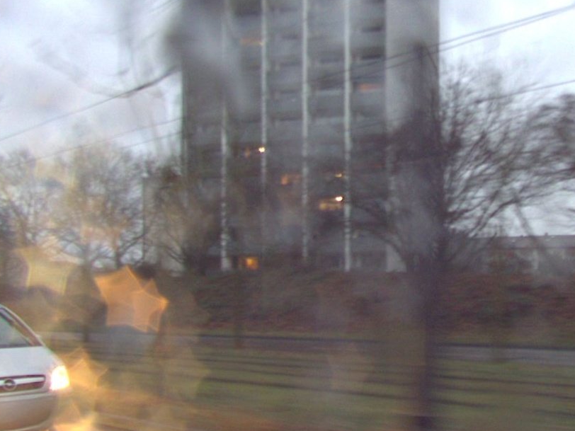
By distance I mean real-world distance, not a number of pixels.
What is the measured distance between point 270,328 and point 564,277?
15305 millimetres

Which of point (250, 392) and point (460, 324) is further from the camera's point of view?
point (460, 324)

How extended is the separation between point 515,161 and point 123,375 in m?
22.0

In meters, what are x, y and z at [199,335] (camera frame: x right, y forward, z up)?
(-4.51, 37.34, -6.14)

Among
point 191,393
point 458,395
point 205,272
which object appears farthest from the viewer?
point 205,272

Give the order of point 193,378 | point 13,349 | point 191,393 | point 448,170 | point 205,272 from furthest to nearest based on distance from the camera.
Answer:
1. point 205,272
2. point 448,170
3. point 193,378
4. point 191,393
5. point 13,349

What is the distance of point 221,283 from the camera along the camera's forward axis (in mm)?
47414

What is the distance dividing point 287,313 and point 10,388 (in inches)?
1200

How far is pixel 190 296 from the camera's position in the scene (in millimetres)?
46635

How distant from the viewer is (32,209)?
183 ft

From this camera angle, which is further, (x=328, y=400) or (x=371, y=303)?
(x=371, y=303)

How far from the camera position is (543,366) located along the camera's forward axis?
15096mm

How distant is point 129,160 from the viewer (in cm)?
4815

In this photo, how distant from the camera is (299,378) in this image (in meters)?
12.8

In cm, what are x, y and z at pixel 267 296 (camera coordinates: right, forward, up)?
(-106, 3946, -437)

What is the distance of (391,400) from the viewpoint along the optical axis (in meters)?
9.62

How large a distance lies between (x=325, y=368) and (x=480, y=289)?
18.1m

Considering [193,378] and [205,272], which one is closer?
[193,378]

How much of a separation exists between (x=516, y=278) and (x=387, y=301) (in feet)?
21.4

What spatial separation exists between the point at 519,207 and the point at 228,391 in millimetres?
26950

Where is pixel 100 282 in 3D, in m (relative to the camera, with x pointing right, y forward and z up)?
(-14.79, 58.78, -5.34)

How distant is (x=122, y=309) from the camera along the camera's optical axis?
4928cm

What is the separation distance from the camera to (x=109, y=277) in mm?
58172
